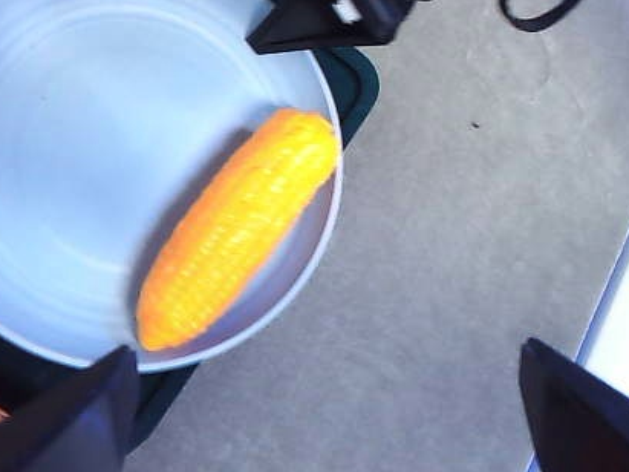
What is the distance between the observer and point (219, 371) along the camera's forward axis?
1.224ft

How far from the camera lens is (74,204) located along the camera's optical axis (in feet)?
1.159

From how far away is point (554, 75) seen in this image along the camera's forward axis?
475 mm

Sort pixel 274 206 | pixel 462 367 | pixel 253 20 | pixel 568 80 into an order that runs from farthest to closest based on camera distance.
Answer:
pixel 568 80, pixel 462 367, pixel 253 20, pixel 274 206

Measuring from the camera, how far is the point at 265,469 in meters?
0.372

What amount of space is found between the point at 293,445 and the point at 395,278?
11.0 centimetres

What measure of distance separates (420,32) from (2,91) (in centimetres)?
25.5

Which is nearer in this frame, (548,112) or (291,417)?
(291,417)

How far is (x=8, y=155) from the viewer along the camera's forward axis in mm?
348

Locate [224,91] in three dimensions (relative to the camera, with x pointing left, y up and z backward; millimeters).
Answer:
(50, 81, -385)

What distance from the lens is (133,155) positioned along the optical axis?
1.203 feet

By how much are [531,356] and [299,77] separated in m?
0.291

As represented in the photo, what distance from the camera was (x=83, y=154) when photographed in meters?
0.359

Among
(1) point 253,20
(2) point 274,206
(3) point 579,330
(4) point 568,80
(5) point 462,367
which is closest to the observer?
(2) point 274,206

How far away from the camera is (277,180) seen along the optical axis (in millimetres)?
346

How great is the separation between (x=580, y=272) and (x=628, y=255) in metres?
0.042

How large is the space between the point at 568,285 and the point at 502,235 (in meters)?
0.054

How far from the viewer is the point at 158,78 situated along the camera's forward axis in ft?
1.233

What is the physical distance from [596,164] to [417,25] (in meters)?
0.155

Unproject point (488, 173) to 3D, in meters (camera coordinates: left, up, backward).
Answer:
(-0.113, 0.040, -0.445)

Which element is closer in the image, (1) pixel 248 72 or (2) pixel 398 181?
(1) pixel 248 72

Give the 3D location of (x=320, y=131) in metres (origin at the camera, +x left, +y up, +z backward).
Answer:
(-0.003, 0.055, -0.361)

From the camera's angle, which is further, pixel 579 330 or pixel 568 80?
pixel 568 80
